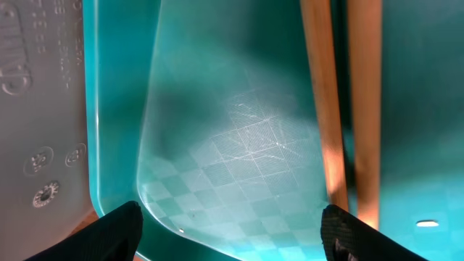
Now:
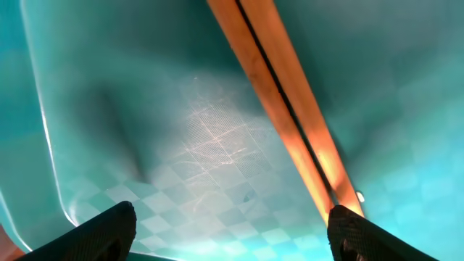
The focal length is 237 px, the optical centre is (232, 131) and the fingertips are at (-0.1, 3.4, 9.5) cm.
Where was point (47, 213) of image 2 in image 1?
[125, 187]
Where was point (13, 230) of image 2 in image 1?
[97, 196]
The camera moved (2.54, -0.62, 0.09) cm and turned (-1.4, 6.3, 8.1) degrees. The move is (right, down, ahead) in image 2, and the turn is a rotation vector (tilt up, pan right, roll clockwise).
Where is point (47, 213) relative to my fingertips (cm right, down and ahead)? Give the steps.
Same point in image 1: (125, 187)
Lens distortion: small
With the camera's turn undone = (125, 187) rotated by (1.4, -6.3, -8.1) degrees = (102, 201)
Parallax in x = 102 - 47 = 55 px
Pixels from centre = 102 - 232 = -130 px
Depth = (focal length · move right - pixels from centre · move ahead) / parallax = (237 · 2.54 - (-130) · 0.09) / 55 = (601.98 - (-11.7)) / 55 = 613.68 / 55 = 11.2 cm
Right of the camera ≈ -8.9 cm
Down from the camera ≈ 4.0 cm
From the fingertips = (right, down, depth) - fingertips = (-8.9, 4.0, 11.2) - (-0.1, 3.4, 9.5) = (-8.8, 0.6, 1.7) cm
Would the fingertips close on that exact spot? no
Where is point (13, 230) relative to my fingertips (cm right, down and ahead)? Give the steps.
Same point in image 1: (97, 196)
Lens distortion: small
With the camera's turn undone = (97, 196) rotated by (1.4, -6.3, -8.1) degrees = (72, 216)
Parallax in x = 72 - 13 = 59 px
Pixels from centre = 72 - 232 = -160 px
Depth = (focal length · move right - pixels from centre · move ahead) / parallax = (237 · 2.54 - (-160) · 0.09) / 59 = (601.98 - (-14.4)) / 59 = 616.38 / 59 = 10.4 cm
Right of the camera ≈ -9.8 cm
Down from the camera ≈ 4.4 cm
From the fingertips = (right, down, depth) - fingertips = (-9.8, 4.4, 10.4) - (-0.1, 3.4, 9.5) = (-9.7, 1.0, 0.9) cm
Would the fingertips close on that exact spot? no
